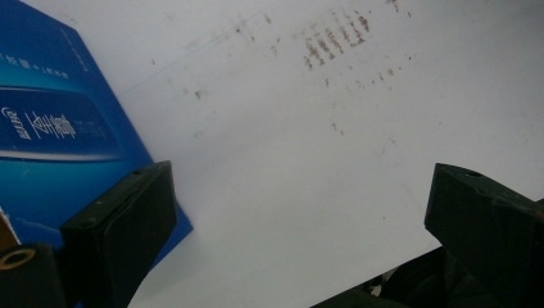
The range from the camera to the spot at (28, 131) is 0.173 m.
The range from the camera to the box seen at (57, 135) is 0.192 m.
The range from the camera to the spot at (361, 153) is 0.285 m.
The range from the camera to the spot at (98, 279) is 0.063 m.
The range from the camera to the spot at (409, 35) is 0.272 m.
